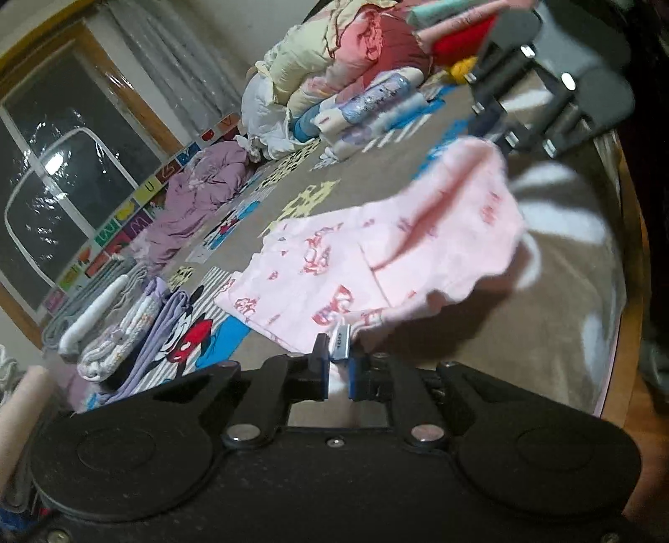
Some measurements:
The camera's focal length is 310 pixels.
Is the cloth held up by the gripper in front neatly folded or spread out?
spread out
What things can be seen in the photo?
grippers, printed garment, blanket, piles of clothes, window, curtain
Distance of the spot at pixel (x=509, y=164) from the lens?
Around 23.7 centimetres
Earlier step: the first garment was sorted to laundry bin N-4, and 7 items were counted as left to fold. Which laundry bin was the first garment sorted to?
bin N-4
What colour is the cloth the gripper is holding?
pink with darker pink prints
Given the brown fuzzy rug at pixel (x=565, y=334) and the spot at pixel (x=300, y=52), return the one farther from the camera.
The spot at pixel (x=300, y=52)
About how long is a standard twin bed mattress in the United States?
A standard US twin mattress is about 75 inches (190 cm) long.
How far is the spot at pixel (x=335, y=65) from me, looking through this camera?
Around 76.2 centimetres
